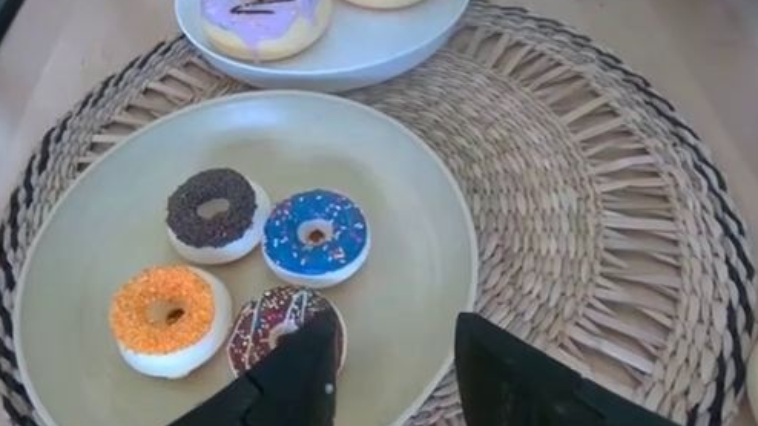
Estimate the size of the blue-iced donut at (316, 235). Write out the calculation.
True size ≈ 4.6 cm
Edges: (263, 239), (369, 239)
Size in pixels = 369 - 263 = 106 px
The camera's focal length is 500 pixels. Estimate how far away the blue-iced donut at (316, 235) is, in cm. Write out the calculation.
Distance = focal length × true size / size in pixels = 500 × 4.6 / 106 = 21.7 cm
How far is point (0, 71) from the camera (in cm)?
35.0
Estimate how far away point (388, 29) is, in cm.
32.6
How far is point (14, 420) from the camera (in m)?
0.208
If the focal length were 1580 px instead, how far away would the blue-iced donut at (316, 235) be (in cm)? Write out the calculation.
Distance = focal length × true size / size in pixels = 1580 × 4.6 / 106 = 68.6 cm
